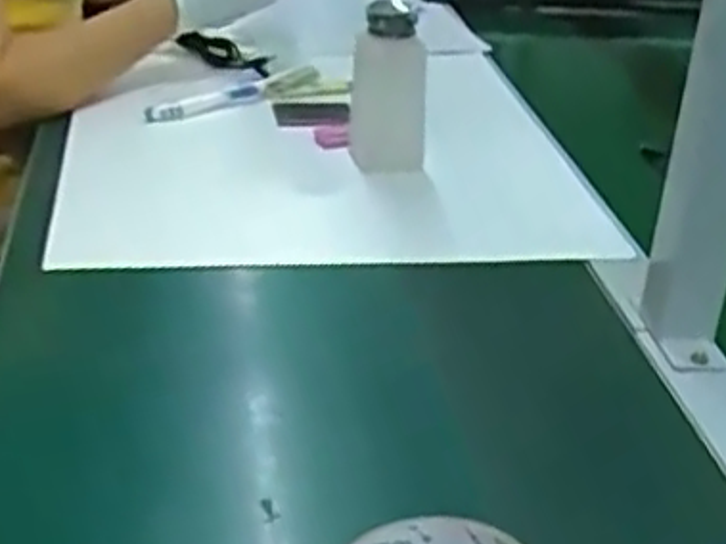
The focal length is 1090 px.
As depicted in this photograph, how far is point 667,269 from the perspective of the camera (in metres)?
0.702

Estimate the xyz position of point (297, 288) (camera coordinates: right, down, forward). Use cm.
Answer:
(-4.3, 1.2, 74.8)

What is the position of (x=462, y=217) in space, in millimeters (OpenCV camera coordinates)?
(107, -58, 1155)

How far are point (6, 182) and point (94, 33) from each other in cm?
16.2

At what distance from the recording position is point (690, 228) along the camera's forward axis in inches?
26.75

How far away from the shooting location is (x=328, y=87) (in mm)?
1074

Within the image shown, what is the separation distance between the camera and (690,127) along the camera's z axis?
653 millimetres

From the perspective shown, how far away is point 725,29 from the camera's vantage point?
0.606 m

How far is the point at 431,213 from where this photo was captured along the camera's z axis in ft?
3.680

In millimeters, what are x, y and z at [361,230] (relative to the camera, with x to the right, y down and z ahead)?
(0, -38, 1027)

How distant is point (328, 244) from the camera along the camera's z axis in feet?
3.401

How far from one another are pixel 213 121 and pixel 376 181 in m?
0.183

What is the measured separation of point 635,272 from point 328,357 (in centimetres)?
23.3

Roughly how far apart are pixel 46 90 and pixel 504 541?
0.808m

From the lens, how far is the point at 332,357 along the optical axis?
792 millimetres

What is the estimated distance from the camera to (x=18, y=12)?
1075mm

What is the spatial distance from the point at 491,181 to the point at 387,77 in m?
0.249
